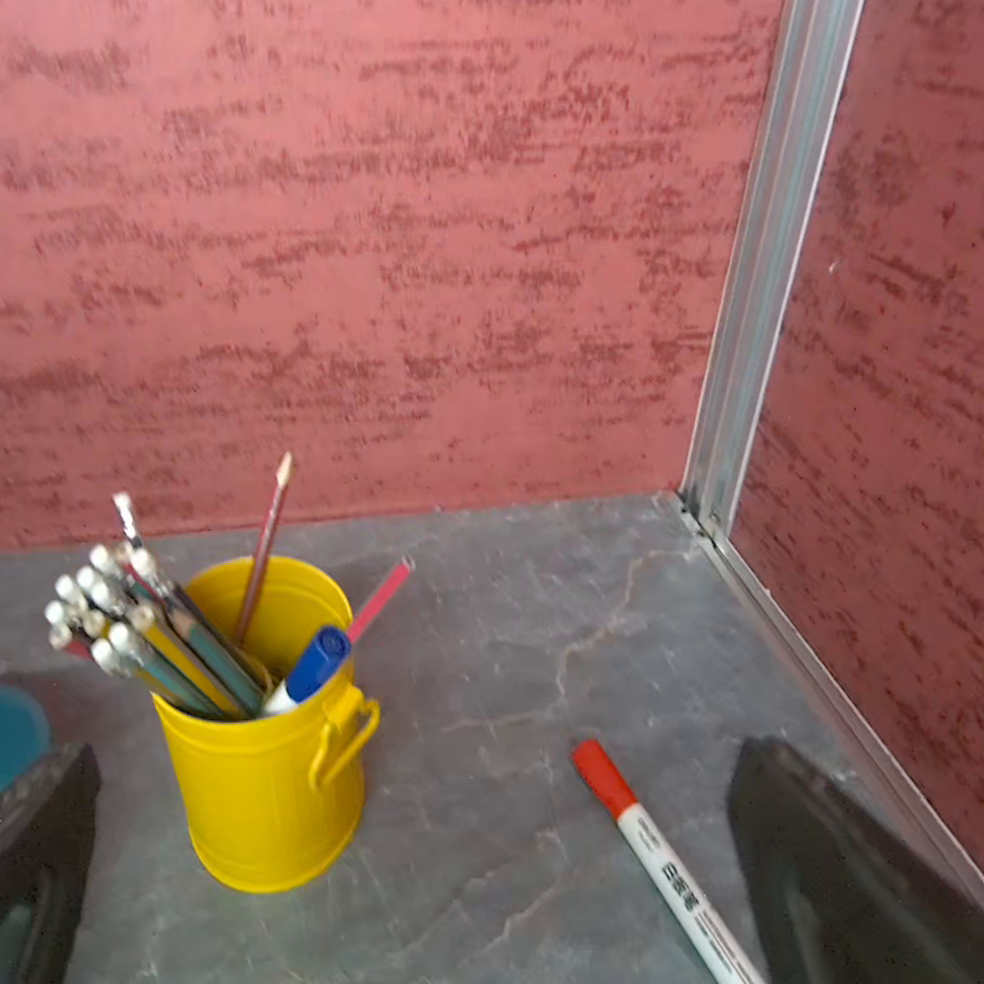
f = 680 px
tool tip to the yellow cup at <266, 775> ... 22.0 centimeters
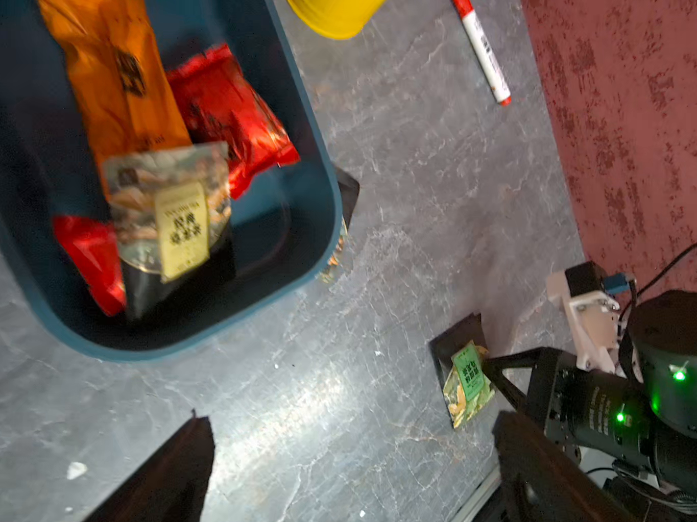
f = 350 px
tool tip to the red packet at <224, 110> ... 19.5 centimeters
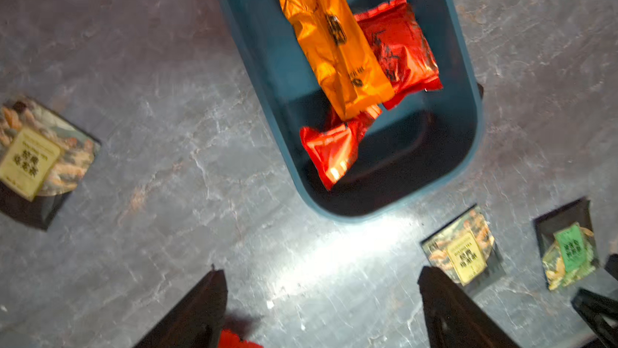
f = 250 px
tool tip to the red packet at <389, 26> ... 19.5 centimeters
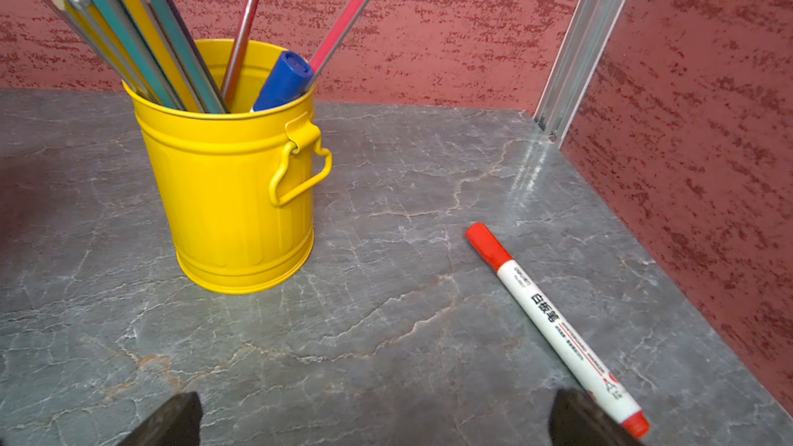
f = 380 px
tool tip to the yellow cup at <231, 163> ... 12.5 centimeters
